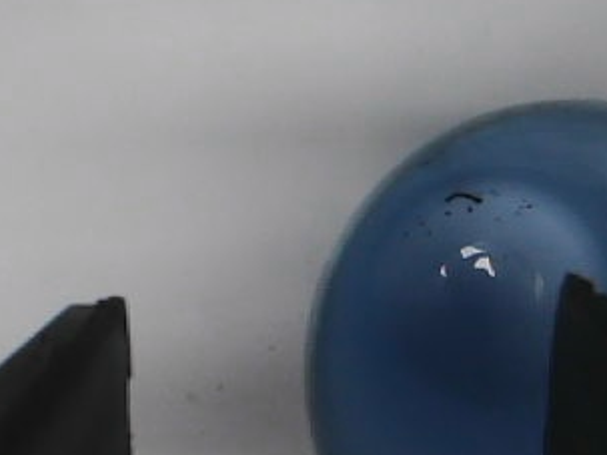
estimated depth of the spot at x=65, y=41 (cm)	22.2
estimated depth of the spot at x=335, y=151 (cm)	22.1
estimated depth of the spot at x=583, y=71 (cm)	21.8
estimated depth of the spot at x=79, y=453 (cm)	10.5
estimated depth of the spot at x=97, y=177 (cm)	22.3
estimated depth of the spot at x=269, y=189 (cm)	22.2
